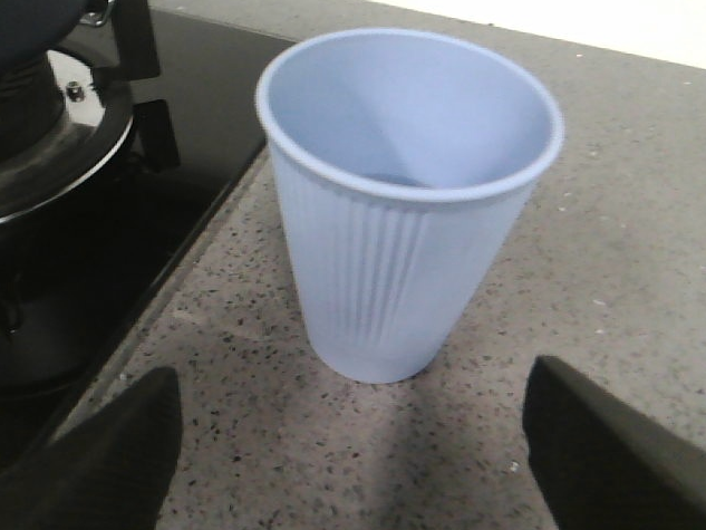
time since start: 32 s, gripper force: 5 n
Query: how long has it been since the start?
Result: 32 seconds
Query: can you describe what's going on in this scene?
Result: a pale blue ribbed cup stands upright on a speckled grey-brown counter. to its left is a glossy black surface with a dark, metal-rimmed object on it, and two dark gripper fingers reach in from the bottom corners.
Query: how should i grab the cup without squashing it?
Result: grip it gently around its sides and keep it upright as you lift.
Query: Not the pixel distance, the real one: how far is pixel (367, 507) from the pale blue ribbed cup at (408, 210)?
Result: 104 mm.
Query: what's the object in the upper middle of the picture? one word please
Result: cup
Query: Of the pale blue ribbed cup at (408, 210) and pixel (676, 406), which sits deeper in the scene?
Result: Pixel (676, 406).
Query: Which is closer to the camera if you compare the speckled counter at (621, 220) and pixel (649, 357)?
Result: Pixel (649, 357).
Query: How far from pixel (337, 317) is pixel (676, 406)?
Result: 140 mm.
